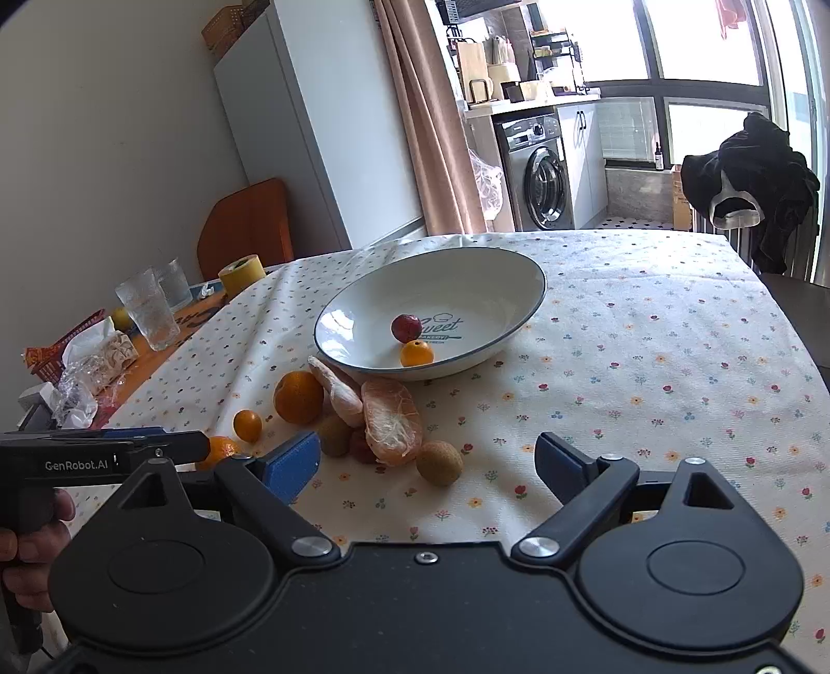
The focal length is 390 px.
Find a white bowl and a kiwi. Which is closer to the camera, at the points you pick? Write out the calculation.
White bowl: at (471, 298), depth ≈ 37.9 cm
Kiwi: at (439, 462), depth ≈ 20.9 cm
Depths: 20.9 < 37.9
Closer: kiwi
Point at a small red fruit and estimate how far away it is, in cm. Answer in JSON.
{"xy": [407, 328], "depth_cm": 33.3}
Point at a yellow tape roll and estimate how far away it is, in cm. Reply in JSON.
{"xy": [240, 275], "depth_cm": 60.3}
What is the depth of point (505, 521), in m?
0.185
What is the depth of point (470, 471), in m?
0.220
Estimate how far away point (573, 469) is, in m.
0.104
